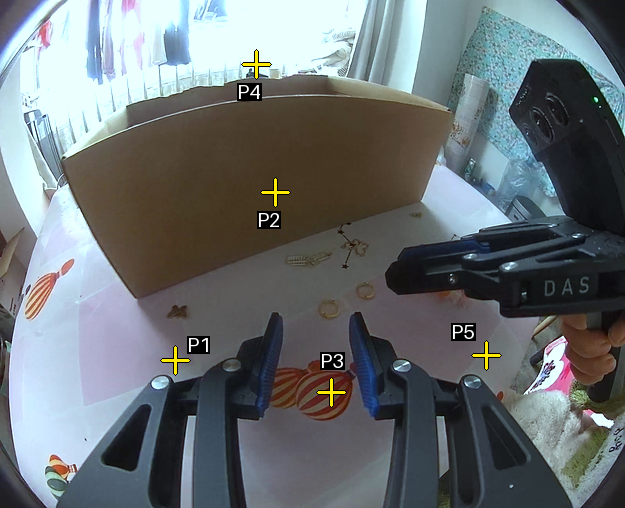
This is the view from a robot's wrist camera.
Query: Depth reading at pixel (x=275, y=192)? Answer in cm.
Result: Roughly 14.3 cm
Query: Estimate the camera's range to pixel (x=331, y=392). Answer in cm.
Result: Roughly 11.4 cm
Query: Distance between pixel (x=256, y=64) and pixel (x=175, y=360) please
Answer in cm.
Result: Roughly 244.5 cm
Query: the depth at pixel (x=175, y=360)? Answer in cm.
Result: Roughly 11.6 cm
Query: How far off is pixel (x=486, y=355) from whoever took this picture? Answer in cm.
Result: Roughly 12.7 cm
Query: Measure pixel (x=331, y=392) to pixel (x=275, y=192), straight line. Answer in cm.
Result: Roughly 12.0 cm
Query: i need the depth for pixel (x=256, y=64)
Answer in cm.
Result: Roughly 160.6 cm
